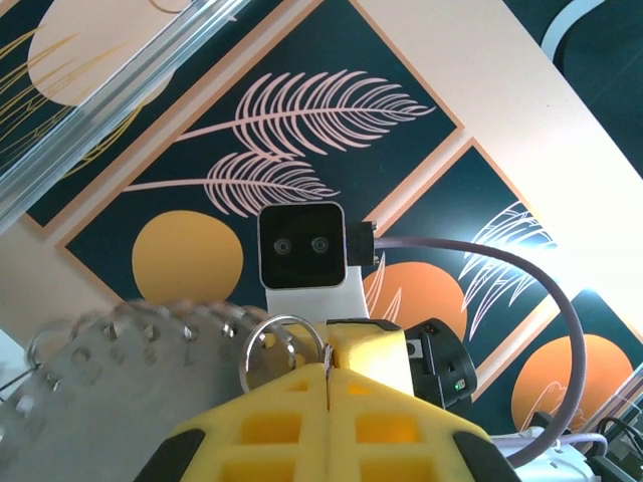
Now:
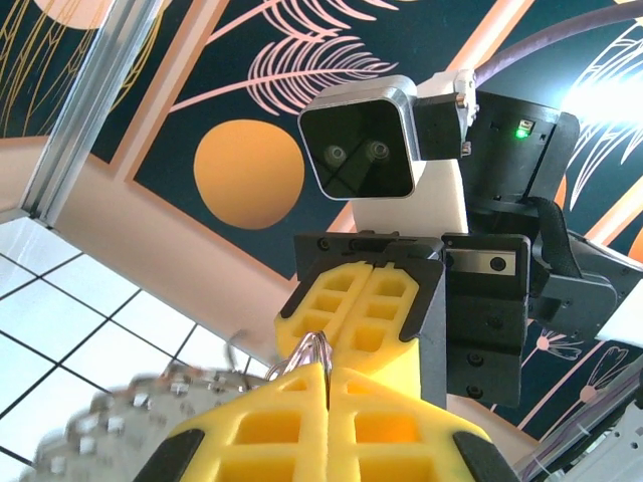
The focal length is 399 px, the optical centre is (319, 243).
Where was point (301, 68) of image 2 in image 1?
[257, 179]
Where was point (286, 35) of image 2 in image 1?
[249, 150]
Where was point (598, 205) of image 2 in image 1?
[491, 338]
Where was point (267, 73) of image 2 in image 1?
[225, 177]
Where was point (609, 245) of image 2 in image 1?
[500, 376]
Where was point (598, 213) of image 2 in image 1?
[491, 346]
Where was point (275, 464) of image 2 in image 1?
on the gripper
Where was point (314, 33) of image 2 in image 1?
[274, 153]
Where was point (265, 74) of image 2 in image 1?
[223, 177]
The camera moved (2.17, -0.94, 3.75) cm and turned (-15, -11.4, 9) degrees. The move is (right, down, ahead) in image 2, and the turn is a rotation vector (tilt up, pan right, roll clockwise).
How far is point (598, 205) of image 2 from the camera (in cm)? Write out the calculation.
Match in image 1: (491, 338)
Lens distortion: small
With the camera's turn undone = (491, 338) rotated by (15, 11.4, -9) degrees = (597, 199)
Parallax in y = 199 - 205 = -6 px, too small to triangulate
Depth by eye ≈ 63.1 cm
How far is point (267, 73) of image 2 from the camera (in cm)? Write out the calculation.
Match in image 1: (225, 177)
Lens distortion: small
With the camera's turn undone = (225, 177) rotated by (15, 11.4, -9) degrees = (284, 77)
Parallax in x = 284 - 267 = 17 px
Pixels from centre = 284 - 319 = -35 px
Depth = (focal length · move right - pixels from centre · move ahead) / parallax = (399 · 2.17 - (-35) · 3.75) / 17 = (865.83 - (-131.25)) / 17 = 997.08 / 17 = 58.7 cm
